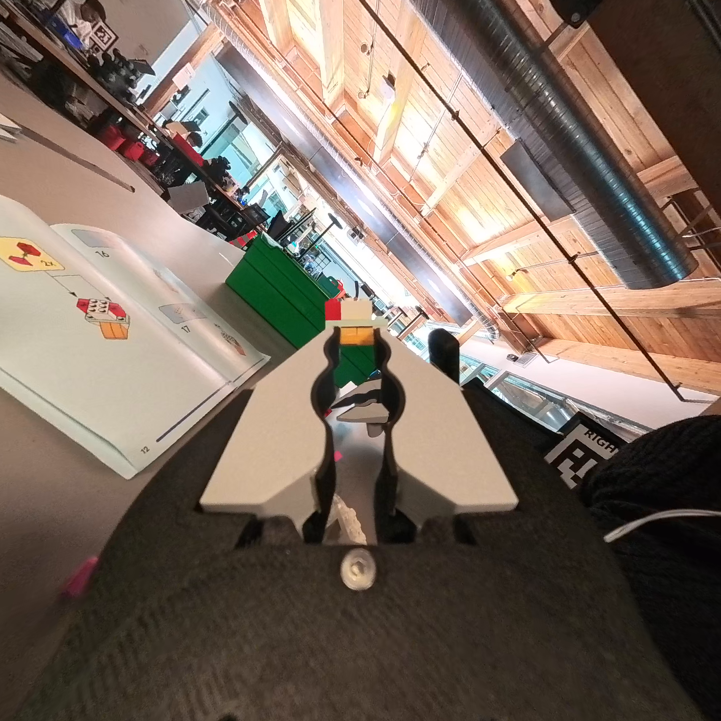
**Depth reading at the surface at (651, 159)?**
roughly 8.2 feet

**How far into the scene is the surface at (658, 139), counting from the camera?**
roughly 7.7 feet

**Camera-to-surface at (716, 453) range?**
roughly 0.9 feet

